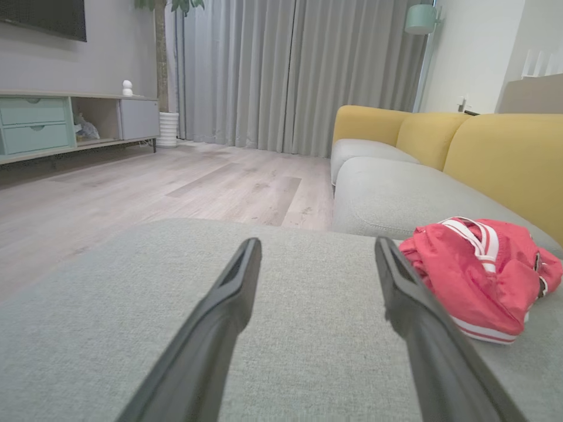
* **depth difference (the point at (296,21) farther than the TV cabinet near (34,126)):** 1.60 m.
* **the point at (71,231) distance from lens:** 1.24 m.
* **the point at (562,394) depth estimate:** 0.19 m.
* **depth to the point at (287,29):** 3.37 m.
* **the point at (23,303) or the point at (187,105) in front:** The point at (23,303).
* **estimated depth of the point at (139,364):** 0.22 m.
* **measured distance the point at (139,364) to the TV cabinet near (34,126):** 2.07 m.
